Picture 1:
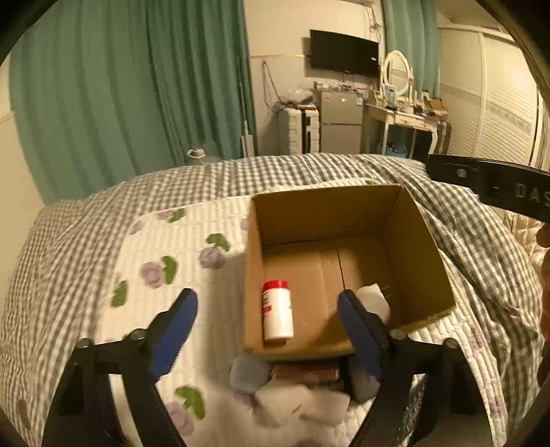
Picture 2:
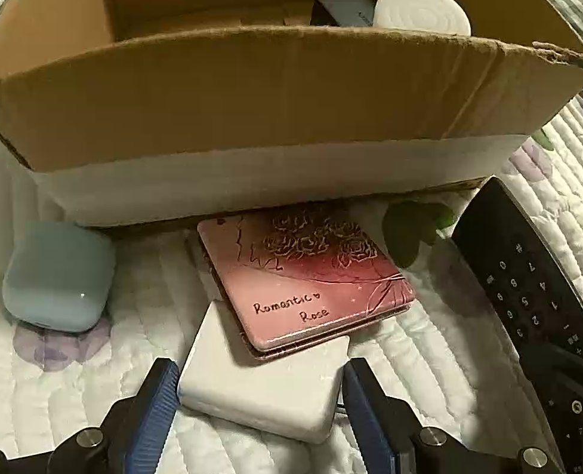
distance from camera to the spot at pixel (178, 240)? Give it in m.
0.161
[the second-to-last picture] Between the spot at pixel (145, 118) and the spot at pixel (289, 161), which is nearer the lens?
spot at pixel (289, 161)
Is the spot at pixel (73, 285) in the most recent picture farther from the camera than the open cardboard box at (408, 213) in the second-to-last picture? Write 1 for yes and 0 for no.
0
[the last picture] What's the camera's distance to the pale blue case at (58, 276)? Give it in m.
0.129
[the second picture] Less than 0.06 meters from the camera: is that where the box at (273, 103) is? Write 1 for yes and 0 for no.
0
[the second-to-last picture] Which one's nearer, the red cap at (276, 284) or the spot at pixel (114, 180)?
red cap at (276, 284)
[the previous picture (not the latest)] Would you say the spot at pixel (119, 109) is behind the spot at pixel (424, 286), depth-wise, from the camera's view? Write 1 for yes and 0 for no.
1
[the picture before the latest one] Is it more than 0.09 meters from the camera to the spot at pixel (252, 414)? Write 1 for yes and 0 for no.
1
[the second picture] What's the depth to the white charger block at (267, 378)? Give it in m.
0.113
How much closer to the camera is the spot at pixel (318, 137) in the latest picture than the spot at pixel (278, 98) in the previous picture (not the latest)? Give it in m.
1.614
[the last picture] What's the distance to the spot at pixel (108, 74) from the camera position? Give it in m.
0.074
